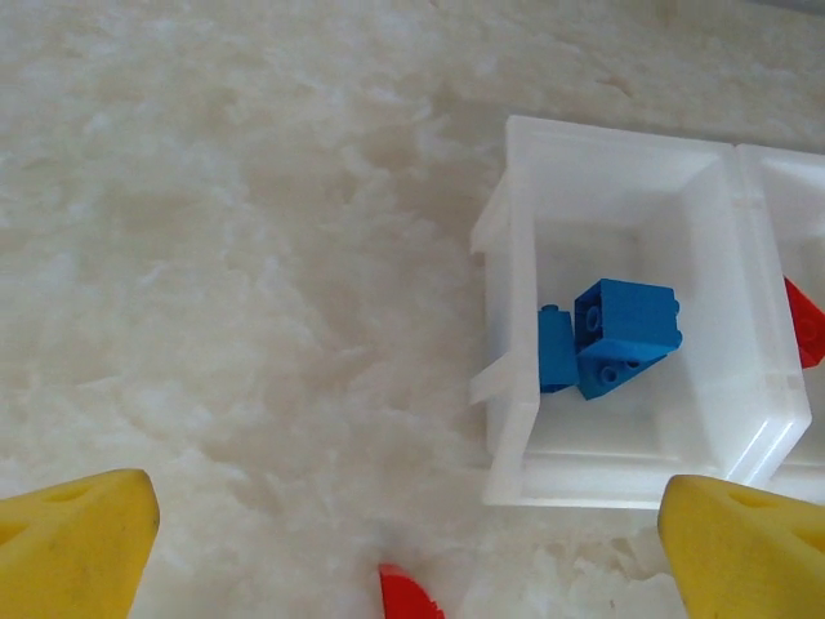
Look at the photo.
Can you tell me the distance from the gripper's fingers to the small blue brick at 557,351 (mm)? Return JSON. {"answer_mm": 182}
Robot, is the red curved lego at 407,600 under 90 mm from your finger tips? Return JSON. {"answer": false}
